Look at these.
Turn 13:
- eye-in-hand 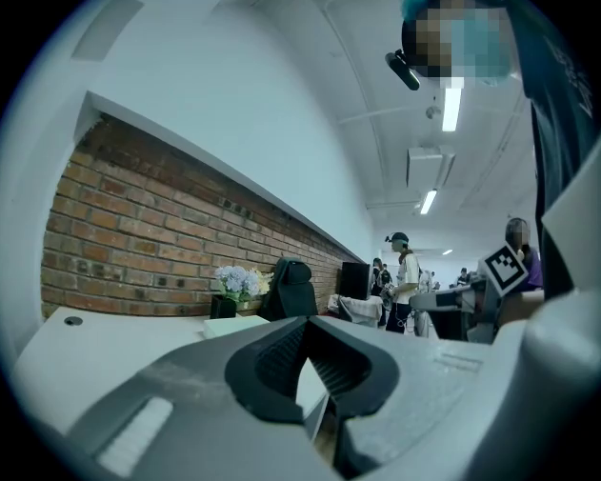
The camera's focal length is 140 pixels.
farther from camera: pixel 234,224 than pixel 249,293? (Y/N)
Y
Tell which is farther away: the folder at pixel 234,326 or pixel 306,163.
pixel 306,163
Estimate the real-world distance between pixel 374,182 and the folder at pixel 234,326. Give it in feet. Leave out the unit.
11.3
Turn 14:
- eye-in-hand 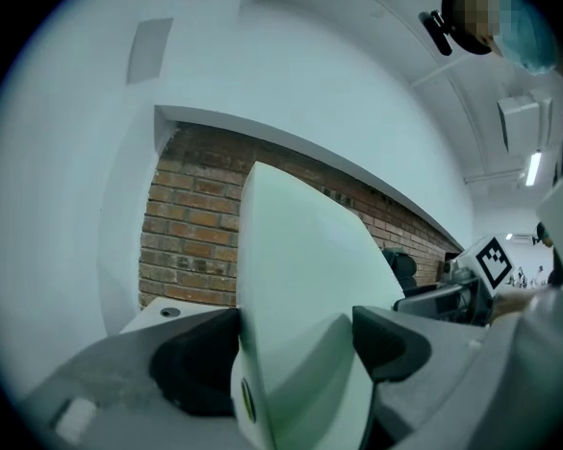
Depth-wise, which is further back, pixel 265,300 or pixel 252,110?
pixel 252,110
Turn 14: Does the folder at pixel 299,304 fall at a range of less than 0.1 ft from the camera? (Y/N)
N
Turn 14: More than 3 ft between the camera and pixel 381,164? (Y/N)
N
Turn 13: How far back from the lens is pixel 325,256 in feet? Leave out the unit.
5.4
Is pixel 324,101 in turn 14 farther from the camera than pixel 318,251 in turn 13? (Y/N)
N
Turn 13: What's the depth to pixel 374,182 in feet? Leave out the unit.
9.3
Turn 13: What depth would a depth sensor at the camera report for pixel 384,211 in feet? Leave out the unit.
12.7
